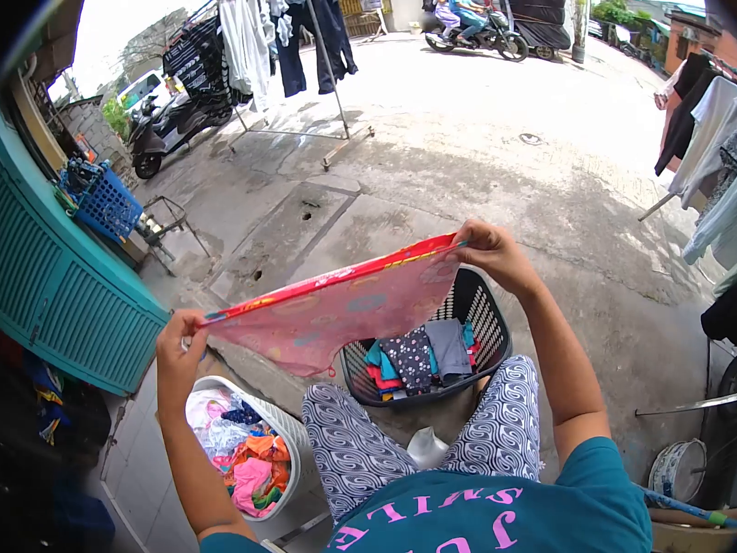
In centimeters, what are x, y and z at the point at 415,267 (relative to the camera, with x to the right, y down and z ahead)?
(5.7, -1.1, 33.7)

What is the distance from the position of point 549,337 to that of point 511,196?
4.801 ft

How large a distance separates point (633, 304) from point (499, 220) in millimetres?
868

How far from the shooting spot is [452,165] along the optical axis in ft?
5.61

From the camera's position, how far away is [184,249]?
1512 mm

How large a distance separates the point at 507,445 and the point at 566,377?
0.780 ft

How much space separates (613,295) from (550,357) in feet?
3.90

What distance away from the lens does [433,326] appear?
928 millimetres

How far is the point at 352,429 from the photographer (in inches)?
19.76

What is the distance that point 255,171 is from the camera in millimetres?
2196

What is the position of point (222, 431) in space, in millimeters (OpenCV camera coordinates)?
(-411, 423, 624)

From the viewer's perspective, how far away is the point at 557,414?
0.28m

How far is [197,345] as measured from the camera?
27.7cm

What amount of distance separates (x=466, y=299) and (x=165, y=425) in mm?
867

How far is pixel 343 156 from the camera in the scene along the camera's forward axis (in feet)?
6.47

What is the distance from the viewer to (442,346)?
863mm

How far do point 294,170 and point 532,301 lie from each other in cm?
205.9

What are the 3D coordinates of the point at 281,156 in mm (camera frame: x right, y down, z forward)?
(-764, -1050, 2248)
